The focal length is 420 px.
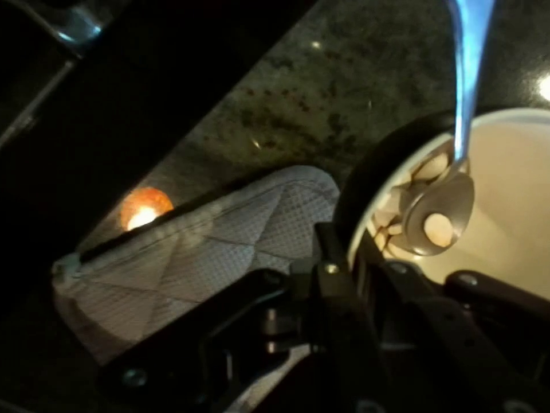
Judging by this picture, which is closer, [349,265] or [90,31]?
[349,265]

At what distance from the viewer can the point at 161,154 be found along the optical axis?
0.808ft

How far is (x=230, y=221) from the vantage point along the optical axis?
0.264 m

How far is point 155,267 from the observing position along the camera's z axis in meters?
0.268

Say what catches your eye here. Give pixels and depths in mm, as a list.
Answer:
- metal spoon (439, 214): 182 mm
- grey quilted mitt (212, 246): 268 mm
- black bowl (533, 190): 184 mm

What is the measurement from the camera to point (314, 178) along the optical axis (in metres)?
0.264

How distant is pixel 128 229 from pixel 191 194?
4.6 cm

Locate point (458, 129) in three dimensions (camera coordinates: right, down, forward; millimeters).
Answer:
(61, -26, 141)

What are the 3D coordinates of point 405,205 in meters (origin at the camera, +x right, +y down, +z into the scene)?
(0.055, 0.000, 0.179)

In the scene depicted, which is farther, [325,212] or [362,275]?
[325,212]

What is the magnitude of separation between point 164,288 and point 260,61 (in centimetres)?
15.6

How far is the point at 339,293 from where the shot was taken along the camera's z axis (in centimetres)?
10.9

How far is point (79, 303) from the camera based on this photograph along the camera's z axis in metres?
0.268

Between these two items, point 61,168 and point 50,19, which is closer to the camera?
point 50,19

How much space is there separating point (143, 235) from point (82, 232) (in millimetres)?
37

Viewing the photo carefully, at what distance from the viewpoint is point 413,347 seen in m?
0.099

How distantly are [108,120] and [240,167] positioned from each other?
3.19 inches

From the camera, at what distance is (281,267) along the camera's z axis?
286 mm
